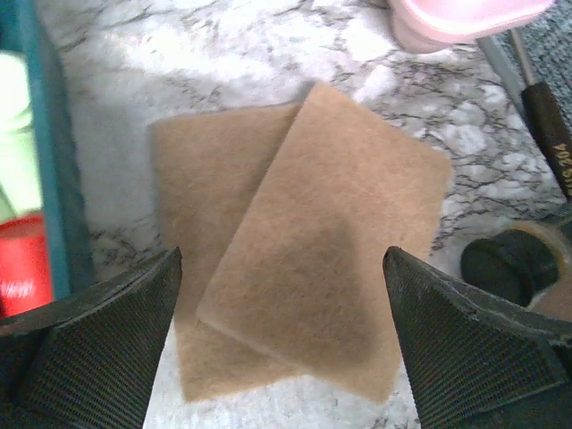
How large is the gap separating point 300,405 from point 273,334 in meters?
0.048

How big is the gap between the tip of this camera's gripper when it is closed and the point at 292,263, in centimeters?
2.2

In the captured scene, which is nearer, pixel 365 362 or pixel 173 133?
pixel 365 362

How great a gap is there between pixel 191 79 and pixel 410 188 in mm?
147

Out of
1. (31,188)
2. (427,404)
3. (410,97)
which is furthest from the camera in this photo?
(410,97)

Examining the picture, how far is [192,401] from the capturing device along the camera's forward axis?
0.535ft

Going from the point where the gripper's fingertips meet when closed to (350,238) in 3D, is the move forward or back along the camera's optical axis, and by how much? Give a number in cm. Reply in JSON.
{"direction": "forward", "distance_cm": 3.2}

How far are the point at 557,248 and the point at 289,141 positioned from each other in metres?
0.148

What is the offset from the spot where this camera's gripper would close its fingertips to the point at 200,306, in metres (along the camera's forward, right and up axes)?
(0.004, -0.032, -0.021)

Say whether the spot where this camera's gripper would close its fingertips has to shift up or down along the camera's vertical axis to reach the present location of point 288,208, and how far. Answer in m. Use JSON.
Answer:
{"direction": "up", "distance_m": 0.022}

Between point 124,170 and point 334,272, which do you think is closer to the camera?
point 334,272

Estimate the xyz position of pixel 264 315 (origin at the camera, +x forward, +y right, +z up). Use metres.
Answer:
(0.158, -0.010, -0.044)

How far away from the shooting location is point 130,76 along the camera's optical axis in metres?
0.210

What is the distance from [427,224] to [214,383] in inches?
5.47

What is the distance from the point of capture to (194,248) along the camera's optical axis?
180 millimetres

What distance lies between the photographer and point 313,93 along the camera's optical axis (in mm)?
202

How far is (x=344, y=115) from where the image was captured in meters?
0.203

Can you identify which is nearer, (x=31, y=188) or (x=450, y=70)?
(x=31, y=188)

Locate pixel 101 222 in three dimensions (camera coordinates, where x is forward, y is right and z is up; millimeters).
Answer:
(185, -99, -3)

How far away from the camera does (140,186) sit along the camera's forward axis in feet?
0.633

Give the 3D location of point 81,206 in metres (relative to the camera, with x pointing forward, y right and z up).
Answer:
(0.181, -0.107, 0.005)

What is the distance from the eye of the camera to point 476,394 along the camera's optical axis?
77mm

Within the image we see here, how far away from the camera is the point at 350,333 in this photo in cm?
16.6

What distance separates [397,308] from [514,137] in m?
0.181

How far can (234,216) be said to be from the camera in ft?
0.609

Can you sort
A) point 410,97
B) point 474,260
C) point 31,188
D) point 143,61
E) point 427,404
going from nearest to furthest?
point 427,404 → point 31,188 → point 474,260 → point 143,61 → point 410,97

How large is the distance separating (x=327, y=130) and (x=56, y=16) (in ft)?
0.593
